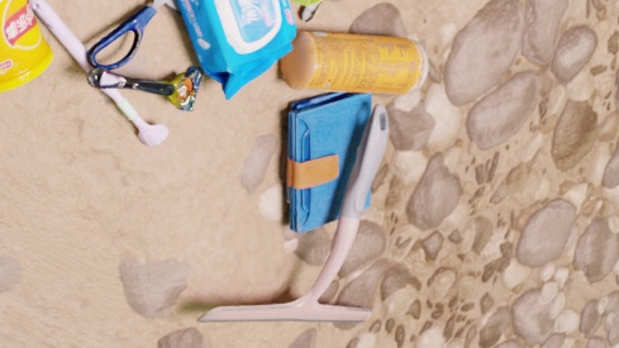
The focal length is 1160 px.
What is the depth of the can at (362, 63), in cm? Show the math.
Edge pixels: (280, 59), (427, 67)
True size across the line of sight ≈ 14.5 cm
Size in the image = sqrt((427 - 280)^2 + (67 - 59)^2) = 147 px
Distance = focal length * true size / size in the image = 1160 * 14.5 / 147 = 114.4 cm
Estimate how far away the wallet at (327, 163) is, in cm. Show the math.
Edge pixels: (327, 93), (323, 226)
True size across the line of sight ≈ 13.4 cm
Size in the image = sqrt((327 - 323)^2 + (226 - 93)^2) = 133 px
Distance = focal length * true size / size in the image = 1160 * 13.4 / 133 = 116.9 cm
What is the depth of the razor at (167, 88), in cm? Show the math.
Edge pixels: (87, 79), (202, 79)
True size across the line of sight ≈ 10.2 cm
Size in the image = 202 - 87 = 115 px
Distance = focal length * true size / size in the image = 1160 * 10.2 / 115 = 102.9 cm
